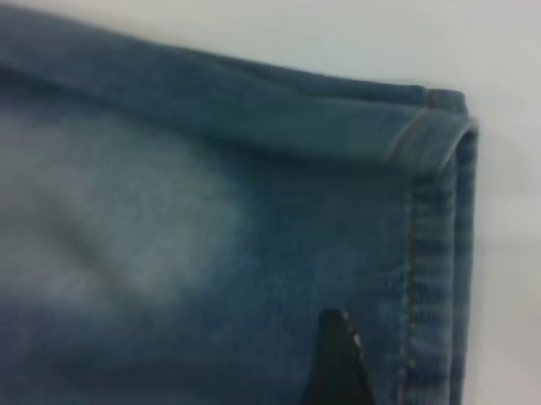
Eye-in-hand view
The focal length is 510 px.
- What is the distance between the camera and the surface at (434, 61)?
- ~10.1 inches.
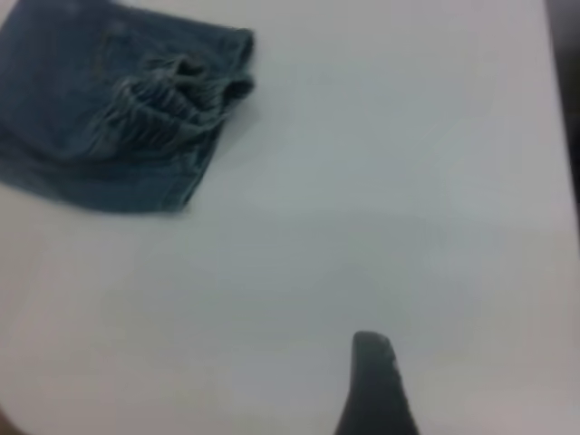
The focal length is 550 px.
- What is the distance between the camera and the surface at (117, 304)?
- ~17.4 inches.
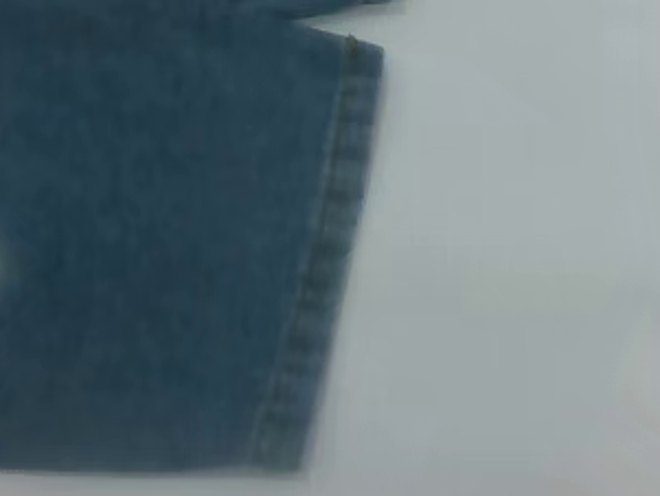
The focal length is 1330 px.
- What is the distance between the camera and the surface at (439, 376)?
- ~17.9 inches.
